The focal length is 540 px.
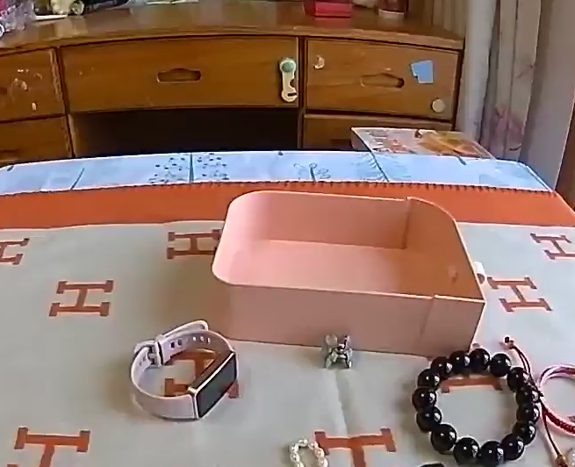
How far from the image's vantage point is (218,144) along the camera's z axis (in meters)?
1.246

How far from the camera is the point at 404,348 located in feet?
1.142

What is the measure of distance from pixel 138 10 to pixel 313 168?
3.207ft

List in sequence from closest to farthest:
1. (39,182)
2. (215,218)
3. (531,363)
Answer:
1. (531,363)
2. (215,218)
3. (39,182)

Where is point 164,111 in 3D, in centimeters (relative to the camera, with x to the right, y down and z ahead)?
(-27.4, -28.7, 121.4)

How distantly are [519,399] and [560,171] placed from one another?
0.816 m

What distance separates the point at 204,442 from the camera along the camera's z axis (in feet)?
0.919

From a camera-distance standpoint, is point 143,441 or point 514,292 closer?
point 143,441

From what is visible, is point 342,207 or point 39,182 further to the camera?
point 39,182

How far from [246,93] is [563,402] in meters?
0.913

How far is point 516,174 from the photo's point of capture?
0.630 metres

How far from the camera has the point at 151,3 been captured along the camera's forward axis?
1.403 metres

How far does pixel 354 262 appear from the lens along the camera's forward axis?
0.437 meters

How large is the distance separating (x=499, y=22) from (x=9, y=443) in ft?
3.701

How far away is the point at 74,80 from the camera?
41.46 inches

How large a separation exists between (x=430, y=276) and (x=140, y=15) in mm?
1068

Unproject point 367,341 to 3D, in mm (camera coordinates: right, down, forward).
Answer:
(54, 69, 348)

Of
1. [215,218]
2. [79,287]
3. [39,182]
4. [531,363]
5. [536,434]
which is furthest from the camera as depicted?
[39,182]

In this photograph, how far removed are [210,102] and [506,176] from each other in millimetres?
672

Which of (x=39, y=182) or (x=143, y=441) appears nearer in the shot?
(x=143, y=441)

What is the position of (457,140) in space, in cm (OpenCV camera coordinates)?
(33.1, -18.4, 99.8)

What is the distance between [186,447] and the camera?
0.276 m

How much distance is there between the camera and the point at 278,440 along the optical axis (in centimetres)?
28.6
